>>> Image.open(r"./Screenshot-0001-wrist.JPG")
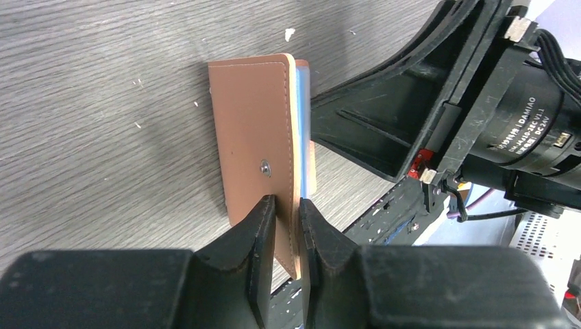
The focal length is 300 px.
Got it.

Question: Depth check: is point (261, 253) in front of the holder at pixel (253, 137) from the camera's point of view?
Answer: Yes.

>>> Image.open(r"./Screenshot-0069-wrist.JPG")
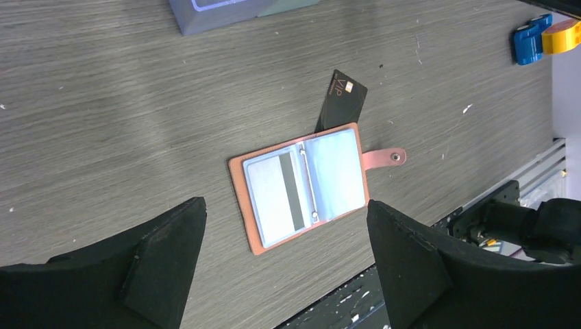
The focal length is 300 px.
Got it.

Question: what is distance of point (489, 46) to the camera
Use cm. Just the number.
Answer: 46.7

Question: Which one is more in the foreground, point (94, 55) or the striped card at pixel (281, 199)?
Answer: point (94, 55)

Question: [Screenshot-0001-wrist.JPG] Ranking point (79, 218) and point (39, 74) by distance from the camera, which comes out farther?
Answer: point (79, 218)

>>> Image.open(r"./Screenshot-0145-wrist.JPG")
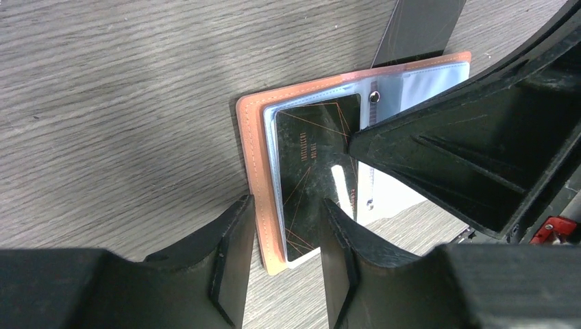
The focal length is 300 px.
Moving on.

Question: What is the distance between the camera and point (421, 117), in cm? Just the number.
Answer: 13.0

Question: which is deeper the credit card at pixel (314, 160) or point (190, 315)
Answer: credit card at pixel (314, 160)

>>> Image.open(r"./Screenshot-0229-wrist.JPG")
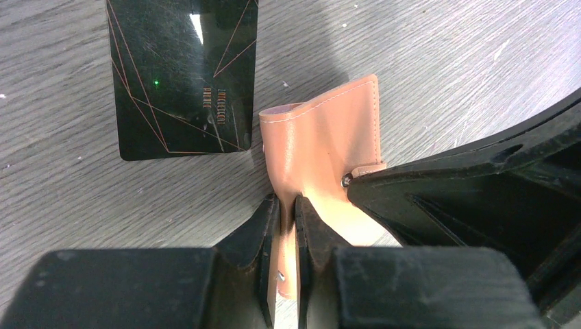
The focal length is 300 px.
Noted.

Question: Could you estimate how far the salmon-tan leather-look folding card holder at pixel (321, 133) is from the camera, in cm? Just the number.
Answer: 13.7

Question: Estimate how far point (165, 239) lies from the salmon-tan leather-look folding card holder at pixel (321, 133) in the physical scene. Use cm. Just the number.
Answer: 8.4

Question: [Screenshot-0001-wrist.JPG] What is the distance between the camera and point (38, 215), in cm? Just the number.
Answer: 14.2

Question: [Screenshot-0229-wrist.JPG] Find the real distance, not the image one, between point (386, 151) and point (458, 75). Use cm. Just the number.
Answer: 9.0

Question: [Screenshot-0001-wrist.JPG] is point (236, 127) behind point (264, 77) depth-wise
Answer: Yes.

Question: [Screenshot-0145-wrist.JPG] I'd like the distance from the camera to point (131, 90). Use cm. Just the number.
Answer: 10.8

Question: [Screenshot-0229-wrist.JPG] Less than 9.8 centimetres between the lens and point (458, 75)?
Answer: No.

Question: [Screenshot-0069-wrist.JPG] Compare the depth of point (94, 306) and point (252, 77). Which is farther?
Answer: point (252, 77)

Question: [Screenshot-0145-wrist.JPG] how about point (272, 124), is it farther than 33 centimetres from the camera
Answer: No.

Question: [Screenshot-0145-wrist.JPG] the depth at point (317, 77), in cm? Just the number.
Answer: 14.7

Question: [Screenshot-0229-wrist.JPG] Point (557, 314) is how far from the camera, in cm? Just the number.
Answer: 7.8

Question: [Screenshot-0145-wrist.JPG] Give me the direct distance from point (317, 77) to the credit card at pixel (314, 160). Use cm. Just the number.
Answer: 4.3

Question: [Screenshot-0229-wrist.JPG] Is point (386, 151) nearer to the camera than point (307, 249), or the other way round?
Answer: point (307, 249)

